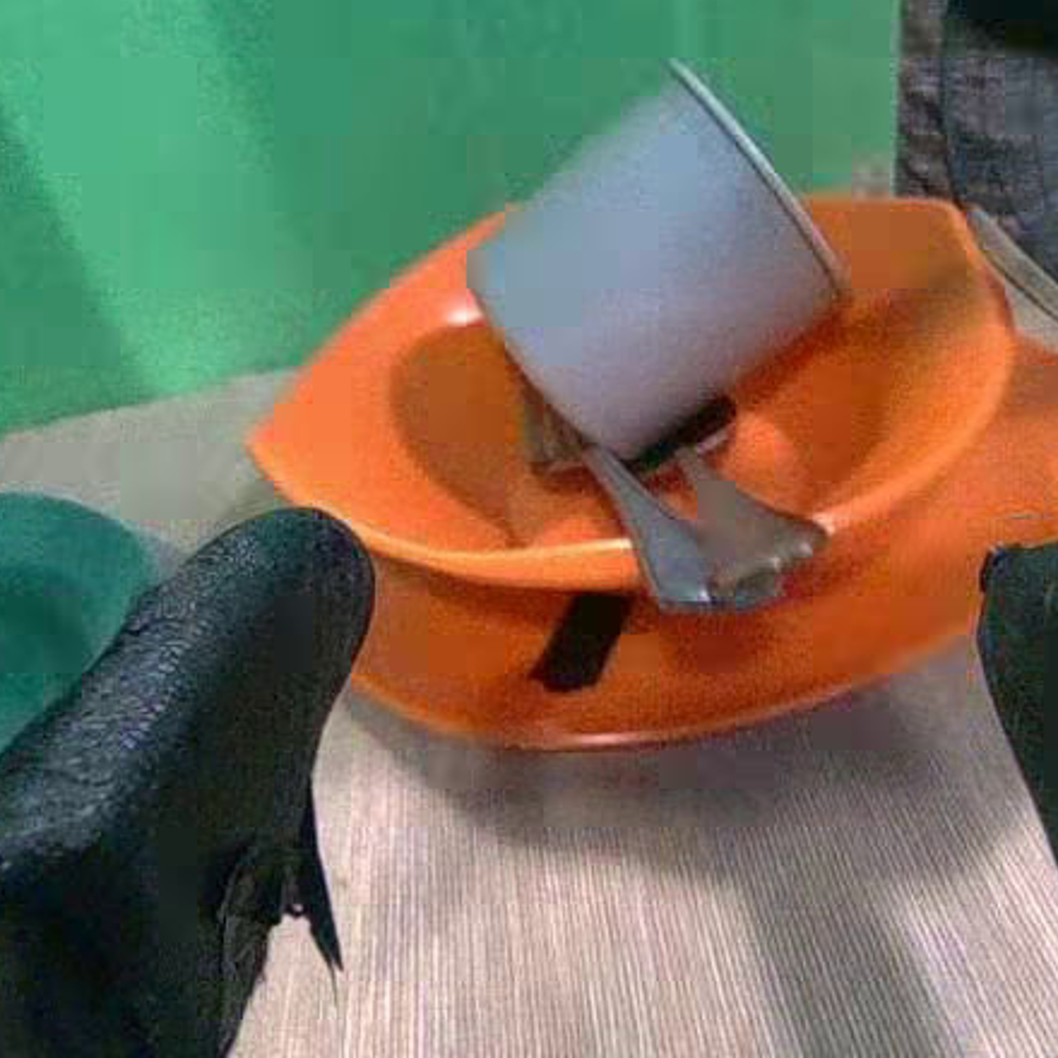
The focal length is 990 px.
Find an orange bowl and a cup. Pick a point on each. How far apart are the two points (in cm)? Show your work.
Orange bowl: at (397, 434), depth: about 26.7 cm
Cup: at (664, 265), depth: about 24.0 cm
Offset in the image plane: about 8.1 cm
Depth offset = 26.7 - 24.0 = 2.7 cm
Straight-line distance = sqrt(offset in the image plane^2 + depth offset^2) = sqrt(8.1^2 + 2.7^2) = 8.5 cm
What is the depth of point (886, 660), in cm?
20.7
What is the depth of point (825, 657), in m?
0.210
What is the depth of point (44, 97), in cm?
34.6
